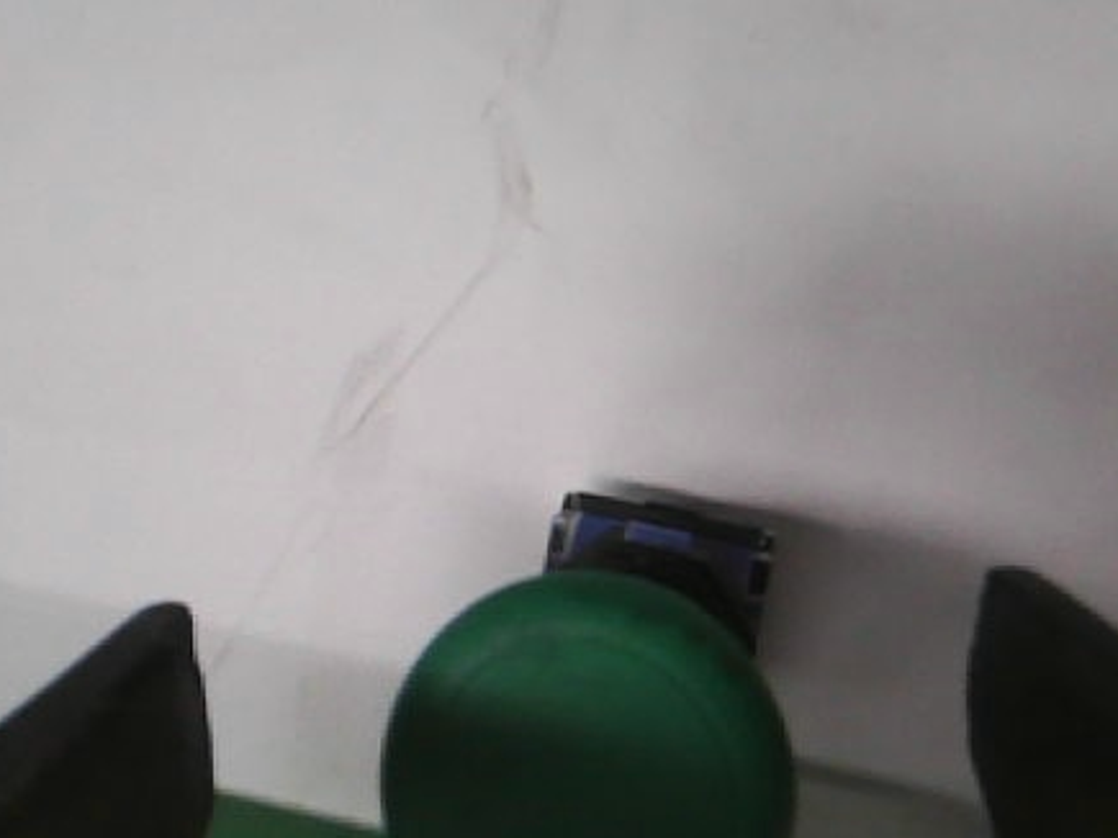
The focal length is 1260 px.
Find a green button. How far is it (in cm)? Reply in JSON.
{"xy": [589, 767], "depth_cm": 11.6}
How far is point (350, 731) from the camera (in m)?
0.197
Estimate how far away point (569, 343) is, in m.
0.195
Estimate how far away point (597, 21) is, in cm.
19.6
